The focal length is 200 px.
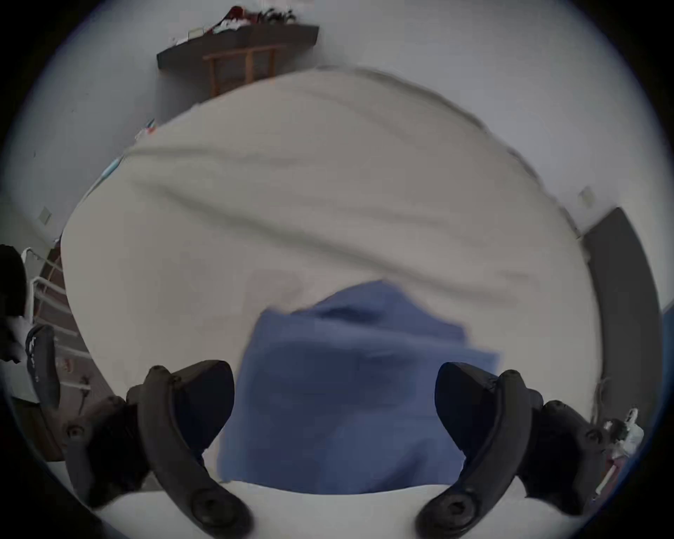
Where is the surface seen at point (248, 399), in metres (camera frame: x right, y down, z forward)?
(-0.083, 0.122, 0.150)

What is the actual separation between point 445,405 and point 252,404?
0.536 feet

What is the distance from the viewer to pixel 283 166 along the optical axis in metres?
0.260

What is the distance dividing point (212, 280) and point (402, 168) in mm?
338

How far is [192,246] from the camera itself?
0.185m

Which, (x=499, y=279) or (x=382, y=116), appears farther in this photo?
(x=382, y=116)

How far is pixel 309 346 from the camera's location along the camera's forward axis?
0.175 metres

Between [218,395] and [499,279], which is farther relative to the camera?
[499,279]

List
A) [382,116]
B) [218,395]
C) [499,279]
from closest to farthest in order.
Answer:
[218,395] < [499,279] < [382,116]

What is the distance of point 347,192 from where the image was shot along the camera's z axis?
0.258m

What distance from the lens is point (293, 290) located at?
19.1 centimetres

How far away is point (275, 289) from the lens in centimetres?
18.8

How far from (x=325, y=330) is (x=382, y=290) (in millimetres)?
74

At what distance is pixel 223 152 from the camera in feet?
0.842

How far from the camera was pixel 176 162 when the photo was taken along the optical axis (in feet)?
0.768

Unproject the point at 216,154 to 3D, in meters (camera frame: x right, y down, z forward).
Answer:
(-0.198, -0.189, 0.252)

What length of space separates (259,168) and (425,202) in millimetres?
257

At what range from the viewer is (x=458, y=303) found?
0.730 ft

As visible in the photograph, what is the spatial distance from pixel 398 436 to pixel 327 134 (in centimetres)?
46.7

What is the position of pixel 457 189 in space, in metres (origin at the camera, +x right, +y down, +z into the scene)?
(0.240, -0.162, 0.333)

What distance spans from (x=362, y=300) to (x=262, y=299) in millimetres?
98

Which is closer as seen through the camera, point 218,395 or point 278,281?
point 218,395

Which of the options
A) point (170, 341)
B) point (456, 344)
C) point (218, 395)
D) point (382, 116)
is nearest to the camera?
point (218, 395)
